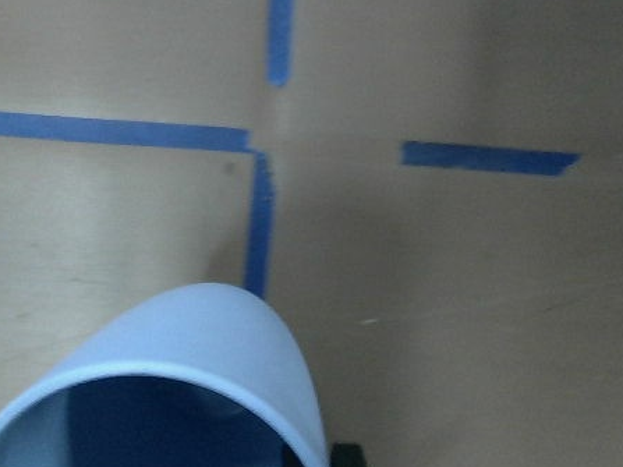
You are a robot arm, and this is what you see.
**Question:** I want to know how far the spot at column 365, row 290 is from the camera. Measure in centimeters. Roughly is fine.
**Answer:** 28 centimeters

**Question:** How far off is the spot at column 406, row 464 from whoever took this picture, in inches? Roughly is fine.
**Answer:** 12 inches

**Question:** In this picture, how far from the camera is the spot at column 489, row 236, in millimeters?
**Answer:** 276 millimeters

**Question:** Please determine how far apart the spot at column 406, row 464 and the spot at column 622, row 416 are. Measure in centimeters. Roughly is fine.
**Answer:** 10 centimeters

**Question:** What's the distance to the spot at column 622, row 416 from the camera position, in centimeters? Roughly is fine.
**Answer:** 30 centimeters

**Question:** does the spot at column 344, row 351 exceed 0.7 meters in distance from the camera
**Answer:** no

